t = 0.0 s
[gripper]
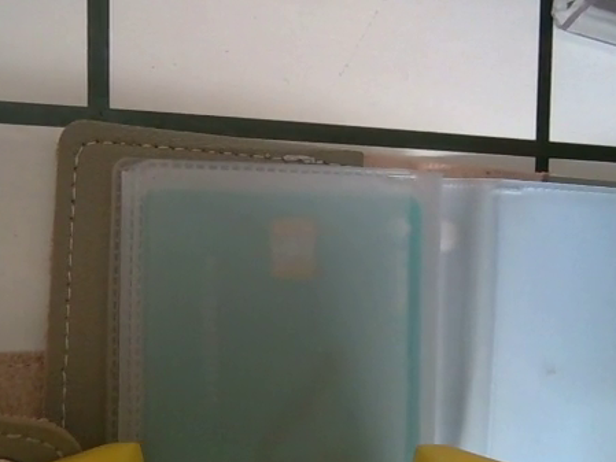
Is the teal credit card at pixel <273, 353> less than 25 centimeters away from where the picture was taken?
Yep
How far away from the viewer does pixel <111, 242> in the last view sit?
Around 9.4 centimeters
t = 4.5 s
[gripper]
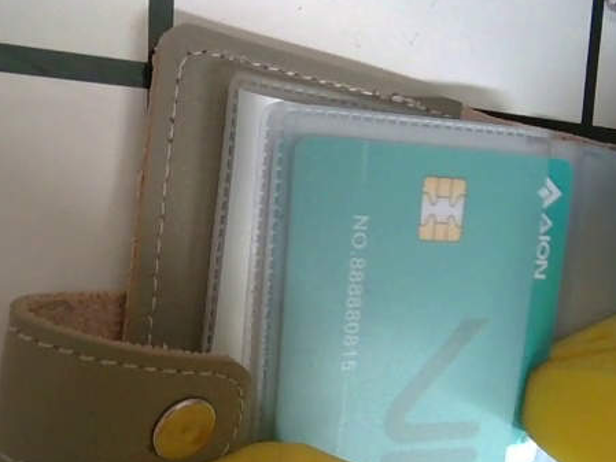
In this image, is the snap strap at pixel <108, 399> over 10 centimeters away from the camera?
Nope
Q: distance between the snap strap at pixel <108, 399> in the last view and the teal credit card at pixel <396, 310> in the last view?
Around 5.1 centimeters
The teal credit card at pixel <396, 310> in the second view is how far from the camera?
Around 9.7 centimeters
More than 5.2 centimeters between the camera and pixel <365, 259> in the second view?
Yep
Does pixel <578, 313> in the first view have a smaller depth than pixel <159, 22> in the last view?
Nope
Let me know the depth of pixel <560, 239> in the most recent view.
Around 11.2 centimeters
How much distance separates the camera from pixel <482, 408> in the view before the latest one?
Around 11.5 centimeters
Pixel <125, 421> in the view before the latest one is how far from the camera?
Around 9.2 centimeters
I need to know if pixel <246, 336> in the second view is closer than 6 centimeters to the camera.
Nope
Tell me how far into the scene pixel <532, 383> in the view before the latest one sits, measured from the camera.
Around 12.0 centimeters
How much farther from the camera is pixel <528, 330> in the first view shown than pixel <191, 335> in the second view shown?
3.6 centimeters
